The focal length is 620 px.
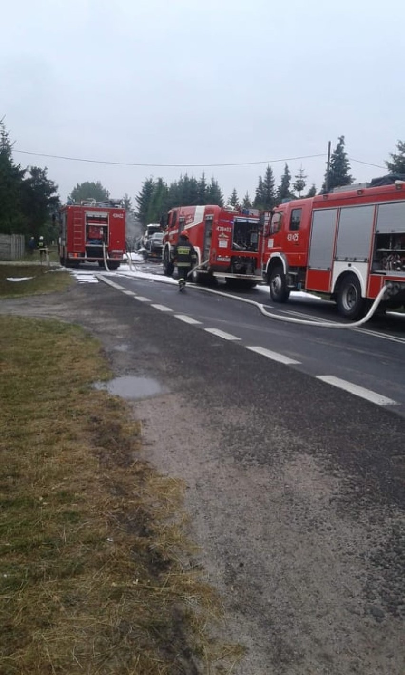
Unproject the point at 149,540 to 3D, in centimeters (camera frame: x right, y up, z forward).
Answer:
(-29, -109, 330)

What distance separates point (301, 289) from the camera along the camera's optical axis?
1702 centimetres

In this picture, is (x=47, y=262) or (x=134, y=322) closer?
(x=134, y=322)

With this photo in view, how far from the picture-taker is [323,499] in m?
3.96

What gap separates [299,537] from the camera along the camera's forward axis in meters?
3.46

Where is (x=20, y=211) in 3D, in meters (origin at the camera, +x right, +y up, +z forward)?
(-17.09, 11.83, 57.97)

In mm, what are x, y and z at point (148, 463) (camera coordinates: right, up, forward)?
(-393, -911, 4465)

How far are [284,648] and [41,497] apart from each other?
5.83ft

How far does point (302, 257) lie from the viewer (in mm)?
16828

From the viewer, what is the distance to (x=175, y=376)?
734 cm

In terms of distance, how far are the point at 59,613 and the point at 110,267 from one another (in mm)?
30858

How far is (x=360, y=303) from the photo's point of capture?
14.3m

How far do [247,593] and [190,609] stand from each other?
0.32m

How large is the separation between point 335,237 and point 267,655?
13.8 m

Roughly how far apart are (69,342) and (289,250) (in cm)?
984

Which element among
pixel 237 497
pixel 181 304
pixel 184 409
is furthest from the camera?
pixel 181 304

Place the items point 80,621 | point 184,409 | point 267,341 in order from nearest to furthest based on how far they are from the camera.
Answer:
point 80,621 < point 184,409 < point 267,341

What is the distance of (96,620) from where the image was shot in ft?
8.50

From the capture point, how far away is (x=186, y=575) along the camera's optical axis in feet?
9.87

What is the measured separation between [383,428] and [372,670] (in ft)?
10.4

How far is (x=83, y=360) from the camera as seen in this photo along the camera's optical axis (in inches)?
309

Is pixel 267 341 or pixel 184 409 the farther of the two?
pixel 267 341

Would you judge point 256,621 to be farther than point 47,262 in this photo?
No
